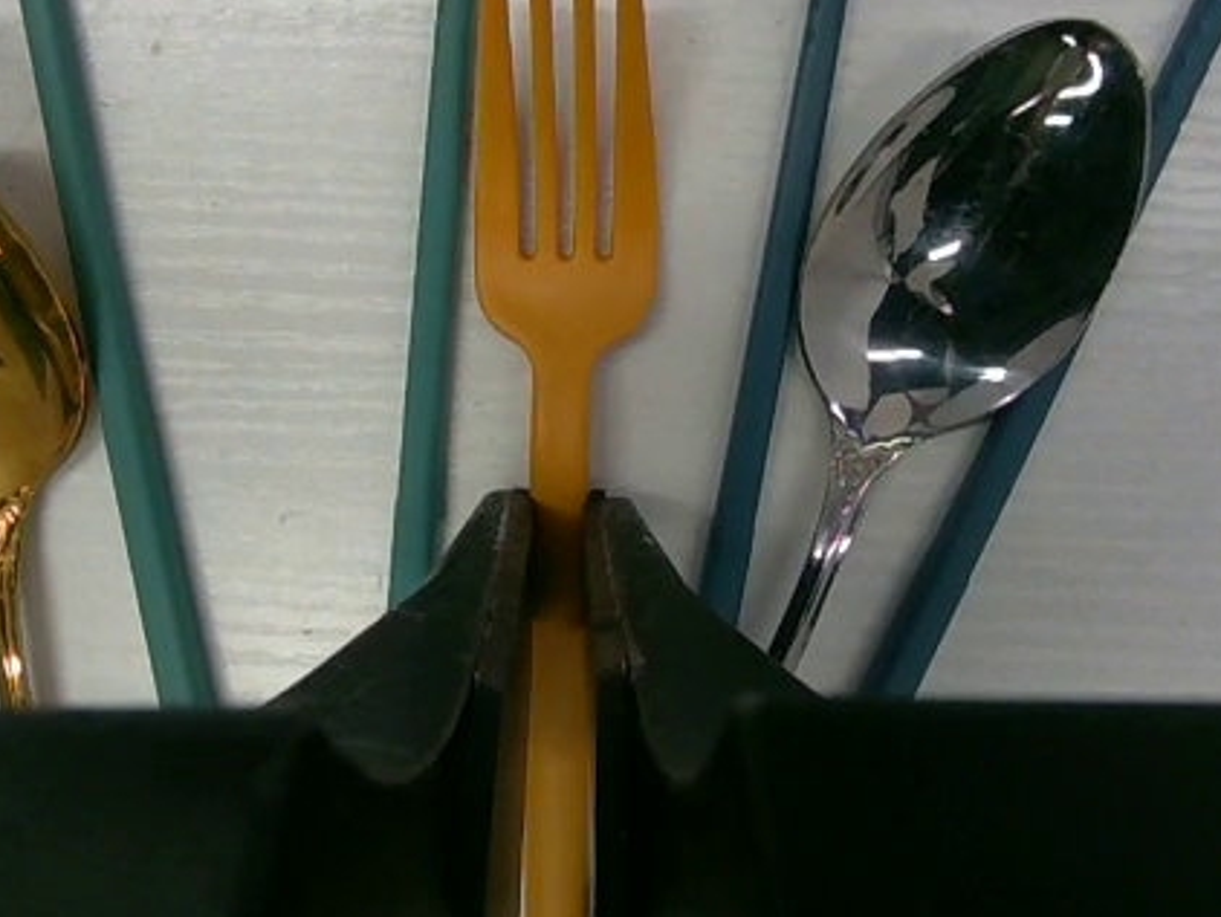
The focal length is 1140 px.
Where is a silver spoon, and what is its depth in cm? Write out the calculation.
Position in the image: (967, 238)
Edges: (817, 235), (1006, 400)
Span in pixels = sqrt((1006 - 817)^2 + (400 - 235)^2) = 251 px
Physical span: about 2.9 cm
Distance = focal length * physical span / span in pixels = 1140 * 2.9 / 251 = 13.2 cm
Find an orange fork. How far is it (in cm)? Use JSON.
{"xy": [571, 296], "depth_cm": 13.9}
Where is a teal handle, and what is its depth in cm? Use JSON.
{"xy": [125, 403], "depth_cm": 15.0}
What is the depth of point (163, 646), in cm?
15.6
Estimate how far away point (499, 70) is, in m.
0.134
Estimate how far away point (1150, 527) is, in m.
0.149
